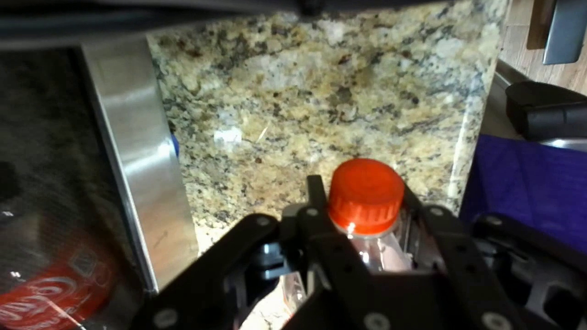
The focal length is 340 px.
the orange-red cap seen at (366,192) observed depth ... 5 in.
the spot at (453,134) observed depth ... 8 in.
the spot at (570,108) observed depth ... 15 in.
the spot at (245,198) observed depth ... 10 in.
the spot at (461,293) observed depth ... 3 in.
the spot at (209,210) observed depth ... 10 in.
